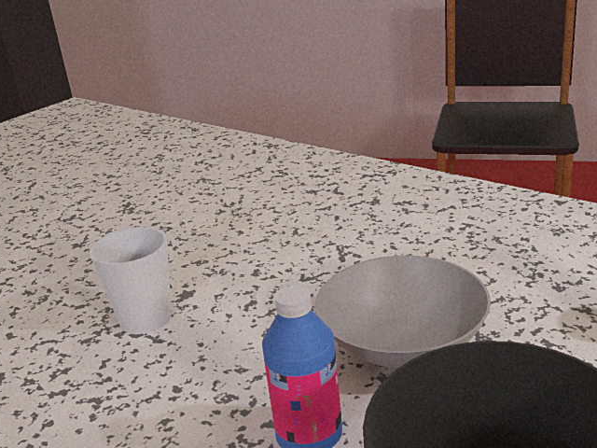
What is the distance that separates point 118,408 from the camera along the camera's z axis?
75.2 cm

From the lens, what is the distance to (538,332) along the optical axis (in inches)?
31.01

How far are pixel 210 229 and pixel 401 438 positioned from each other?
0.553 metres

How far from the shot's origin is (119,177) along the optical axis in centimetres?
129.5

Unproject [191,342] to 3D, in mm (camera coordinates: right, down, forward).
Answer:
(-120, 133, 840)

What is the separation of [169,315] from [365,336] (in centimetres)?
23.8

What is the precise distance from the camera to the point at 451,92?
2.555 meters

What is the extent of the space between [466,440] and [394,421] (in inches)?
3.66

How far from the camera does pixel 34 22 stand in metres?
2.294

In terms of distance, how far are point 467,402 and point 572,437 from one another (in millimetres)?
88

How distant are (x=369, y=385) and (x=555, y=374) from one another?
0.210 m

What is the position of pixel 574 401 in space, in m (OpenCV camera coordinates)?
(0.221, 0.142, 0.582)

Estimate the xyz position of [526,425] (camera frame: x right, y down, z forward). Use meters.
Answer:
(0.194, 0.172, 0.622)

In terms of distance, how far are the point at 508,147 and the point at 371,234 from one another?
1.310m

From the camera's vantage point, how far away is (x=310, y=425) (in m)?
0.649

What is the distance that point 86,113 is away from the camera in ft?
5.397

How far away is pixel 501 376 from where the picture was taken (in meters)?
0.609

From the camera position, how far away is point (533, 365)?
23.38 inches
